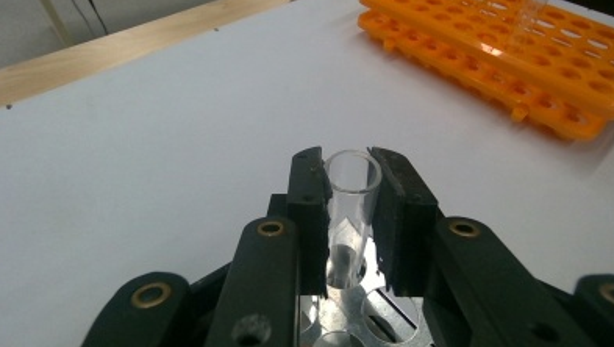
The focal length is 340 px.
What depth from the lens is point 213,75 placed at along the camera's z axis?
1.043ft

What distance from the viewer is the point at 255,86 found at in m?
0.31

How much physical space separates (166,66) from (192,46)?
0.04m

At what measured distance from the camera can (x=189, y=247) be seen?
20.7cm

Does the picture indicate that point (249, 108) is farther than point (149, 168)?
Yes

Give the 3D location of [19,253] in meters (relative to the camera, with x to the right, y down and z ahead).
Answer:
(-0.169, 0.047, 0.201)

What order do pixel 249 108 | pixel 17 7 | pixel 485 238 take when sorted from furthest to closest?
pixel 17 7, pixel 249 108, pixel 485 238

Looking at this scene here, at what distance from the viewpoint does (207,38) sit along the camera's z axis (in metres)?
0.36

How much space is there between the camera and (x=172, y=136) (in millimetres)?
266

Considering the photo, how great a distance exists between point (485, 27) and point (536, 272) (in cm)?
20.8

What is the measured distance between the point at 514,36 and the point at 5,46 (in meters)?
2.10

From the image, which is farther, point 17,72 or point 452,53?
point 17,72

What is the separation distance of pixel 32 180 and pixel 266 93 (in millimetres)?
185

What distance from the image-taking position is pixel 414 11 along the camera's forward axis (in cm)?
30.6

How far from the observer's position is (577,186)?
24.3 cm

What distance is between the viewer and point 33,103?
0.29m

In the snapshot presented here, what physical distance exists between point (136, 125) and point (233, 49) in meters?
0.13

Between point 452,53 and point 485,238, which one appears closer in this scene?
point 485,238

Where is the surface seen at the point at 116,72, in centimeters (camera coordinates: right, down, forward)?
(-17.8, -9.4, 31.8)

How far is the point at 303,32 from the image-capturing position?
1.223 ft

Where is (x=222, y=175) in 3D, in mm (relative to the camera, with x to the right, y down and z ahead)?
(-60, 2, 242)

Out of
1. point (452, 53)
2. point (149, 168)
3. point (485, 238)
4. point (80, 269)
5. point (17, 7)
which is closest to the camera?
point (485, 238)

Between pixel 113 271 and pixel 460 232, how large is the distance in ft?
0.64
